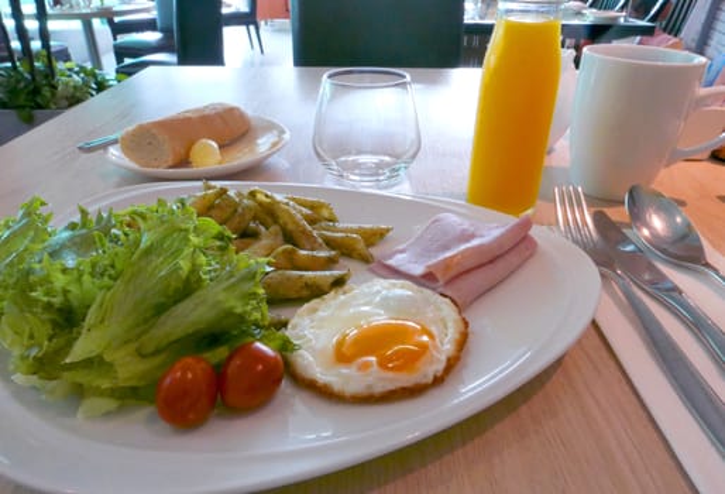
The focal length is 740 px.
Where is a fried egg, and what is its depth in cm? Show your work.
Position in the image: (375, 340)
Edge pixels: (288, 356), (467, 329)
Apparent span = sqrt((467 - 288)**2 + (356 - 329)**2) = 181 px
True span ~ 8.8 cm
Depth = focal length * true span / apparent span = 740 * 8.8 / 181 = 36.0 cm
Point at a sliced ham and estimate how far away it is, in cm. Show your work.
Position in the image: (460, 256)
Edge pixels: (371, 268), (535, 244)
Apparent span = sqrt((535 - 371)**2 + (268 - 244)**2) = 166 px
True span ~ 9.4 cm
Depth = focal length * true span / apparent span = 740 * 9.4 / 166 = 41.9 cm
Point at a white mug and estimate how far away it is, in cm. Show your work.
Position in the image: (634, 115)
Edge pixels: (583, 188), (679, 51)
Apparent span = sqrt((679 - 583)**2 + (188 - 51)**2) = 167 px
True span ~ 11.6 cm
Depth = focal length * true span / apparent span = 740 * 11.6 / 167 = 51.4 cm
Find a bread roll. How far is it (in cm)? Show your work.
Position in the image: (182, 134)
Edge pixels: (123, 151), (247, 116)
Apparent span = sqrt((247 - 123)**2 + (151 - 116)**2) = 129 px
True span ~ 10.1 cm
Depth = focal length * true span / apparent span = 740 * 10.1 / 129 = 57.9 cm
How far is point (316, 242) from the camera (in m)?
0.45
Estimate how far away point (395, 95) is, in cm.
52.6
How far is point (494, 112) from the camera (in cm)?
48.5
